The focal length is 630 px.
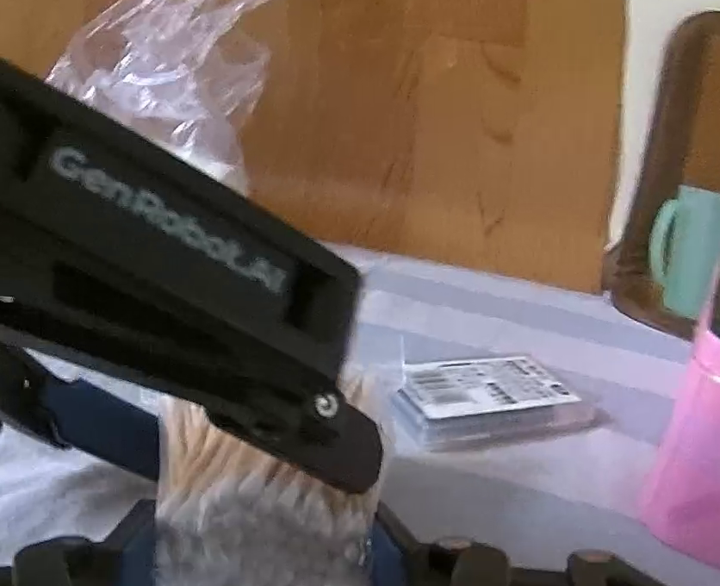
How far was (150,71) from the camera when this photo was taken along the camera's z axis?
18.90 inches

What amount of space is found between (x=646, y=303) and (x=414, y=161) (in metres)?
0.242

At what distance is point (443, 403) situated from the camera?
0.828 ft

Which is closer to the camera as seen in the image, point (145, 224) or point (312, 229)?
point (145, 224)

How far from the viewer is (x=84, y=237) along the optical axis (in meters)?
0.073

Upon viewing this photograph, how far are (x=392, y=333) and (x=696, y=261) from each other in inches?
11.06

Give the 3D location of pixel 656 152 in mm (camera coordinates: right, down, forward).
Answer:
(265, -128, 519)

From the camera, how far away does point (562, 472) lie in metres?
0.236

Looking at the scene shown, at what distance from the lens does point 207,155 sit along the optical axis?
0.475m

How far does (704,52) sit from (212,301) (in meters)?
0.549

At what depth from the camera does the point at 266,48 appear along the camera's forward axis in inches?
22.71

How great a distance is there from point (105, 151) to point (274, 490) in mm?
79

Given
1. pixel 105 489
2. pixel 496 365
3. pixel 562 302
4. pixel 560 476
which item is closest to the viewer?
pixel 105 489

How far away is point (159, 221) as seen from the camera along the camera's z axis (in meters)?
0.081

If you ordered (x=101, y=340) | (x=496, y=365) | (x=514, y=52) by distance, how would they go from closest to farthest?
(x=101, y=340)
(x=496, y=365)
(x=514, y=52)

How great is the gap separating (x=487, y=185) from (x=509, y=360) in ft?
1.012

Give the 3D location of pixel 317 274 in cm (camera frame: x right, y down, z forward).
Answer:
(-0.6, -0.3, 9.5)

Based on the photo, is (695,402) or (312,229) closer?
(695,402)

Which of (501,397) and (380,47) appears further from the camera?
(380,47)

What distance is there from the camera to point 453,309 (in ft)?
1.341

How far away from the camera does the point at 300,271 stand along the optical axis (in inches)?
3.72

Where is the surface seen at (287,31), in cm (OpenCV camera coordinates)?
(-6.1, -24.7, 57.0)

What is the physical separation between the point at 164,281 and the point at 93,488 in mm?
141
